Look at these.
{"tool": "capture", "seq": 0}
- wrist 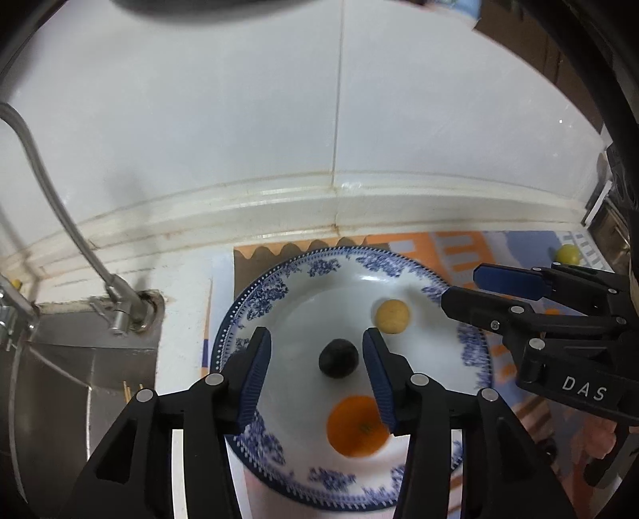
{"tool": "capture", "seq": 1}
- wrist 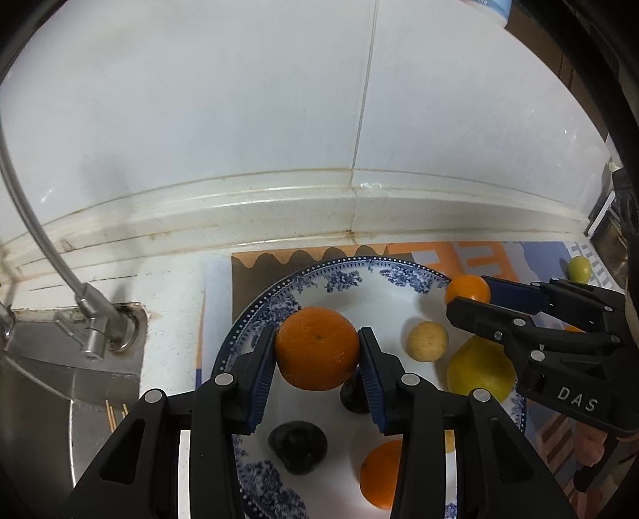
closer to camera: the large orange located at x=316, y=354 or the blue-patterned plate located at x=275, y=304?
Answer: the large orange
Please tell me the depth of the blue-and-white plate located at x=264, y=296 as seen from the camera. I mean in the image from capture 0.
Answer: 0.196 m
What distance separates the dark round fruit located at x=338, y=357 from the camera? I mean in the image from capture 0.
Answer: 0.154 m
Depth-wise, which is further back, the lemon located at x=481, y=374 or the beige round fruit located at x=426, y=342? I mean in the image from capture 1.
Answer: the beige round fruit
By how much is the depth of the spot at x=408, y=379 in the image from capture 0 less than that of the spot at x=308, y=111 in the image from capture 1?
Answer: 0.072 m
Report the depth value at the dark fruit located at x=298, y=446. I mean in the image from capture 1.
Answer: 0.094 m
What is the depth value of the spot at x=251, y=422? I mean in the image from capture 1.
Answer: 0.065 m
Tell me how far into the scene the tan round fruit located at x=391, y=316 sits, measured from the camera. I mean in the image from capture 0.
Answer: 0.171 m
